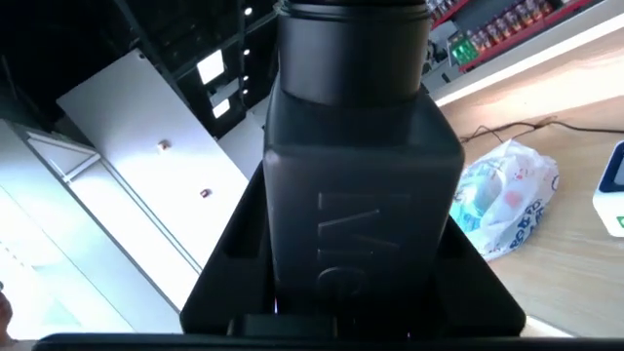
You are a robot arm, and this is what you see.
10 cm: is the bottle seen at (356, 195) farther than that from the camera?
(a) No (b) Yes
a
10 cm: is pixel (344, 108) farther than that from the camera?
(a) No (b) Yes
a
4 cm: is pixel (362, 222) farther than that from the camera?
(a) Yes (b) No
a
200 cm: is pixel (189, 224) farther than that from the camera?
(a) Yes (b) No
a
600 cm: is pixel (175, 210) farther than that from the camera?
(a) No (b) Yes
a
